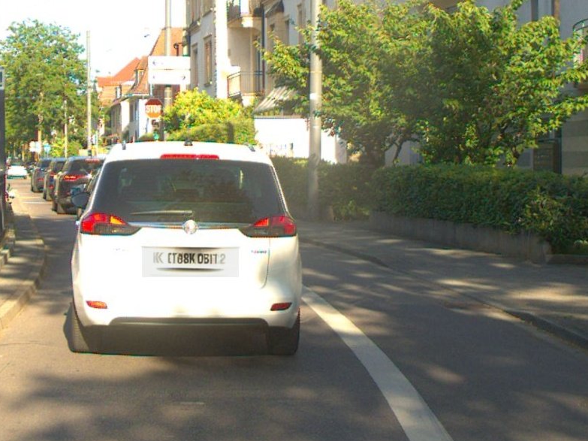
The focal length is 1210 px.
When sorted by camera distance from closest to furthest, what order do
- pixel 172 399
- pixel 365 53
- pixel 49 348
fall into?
pixel 172 399 < pixel 49 348 < pixel 365 53

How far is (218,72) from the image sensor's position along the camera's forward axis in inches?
2368

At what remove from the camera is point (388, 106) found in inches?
1114

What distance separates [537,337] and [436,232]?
10373 millimetres

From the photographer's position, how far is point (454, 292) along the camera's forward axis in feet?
48.5

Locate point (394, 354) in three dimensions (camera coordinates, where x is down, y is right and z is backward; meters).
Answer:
(1.03, 0.80, -9.90)

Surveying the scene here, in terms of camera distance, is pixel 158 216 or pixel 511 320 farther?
pixel 511 320

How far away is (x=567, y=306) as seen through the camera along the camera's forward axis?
12871 millimetres

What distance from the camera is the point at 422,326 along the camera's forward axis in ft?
38.2

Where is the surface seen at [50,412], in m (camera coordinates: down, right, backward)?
(1.13, -1.50, -7.44)

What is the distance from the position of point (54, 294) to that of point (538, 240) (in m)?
7.40

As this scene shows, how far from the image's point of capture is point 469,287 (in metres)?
15.0

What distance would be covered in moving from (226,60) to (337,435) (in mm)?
53921

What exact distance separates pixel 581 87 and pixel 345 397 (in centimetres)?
1818

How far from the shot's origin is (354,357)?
31.6 ft

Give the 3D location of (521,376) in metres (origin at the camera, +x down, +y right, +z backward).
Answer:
(1.06, 1.62, -8.94)

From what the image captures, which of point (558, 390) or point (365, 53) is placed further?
point (365, 53)

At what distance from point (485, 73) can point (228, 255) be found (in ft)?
45.3

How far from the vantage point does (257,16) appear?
5712 centimetres

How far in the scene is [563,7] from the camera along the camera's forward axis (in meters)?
25.8

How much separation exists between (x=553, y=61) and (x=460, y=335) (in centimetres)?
1273

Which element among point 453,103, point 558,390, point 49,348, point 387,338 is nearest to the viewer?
point 558,390

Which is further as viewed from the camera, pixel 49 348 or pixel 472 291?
pixel 472 291
